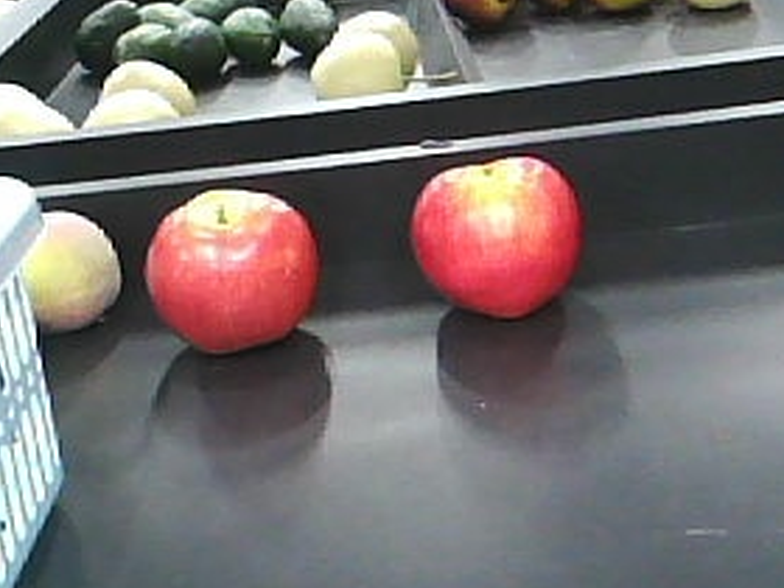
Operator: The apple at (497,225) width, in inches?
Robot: 3.8 inches
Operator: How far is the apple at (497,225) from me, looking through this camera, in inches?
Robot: 30.6 inches
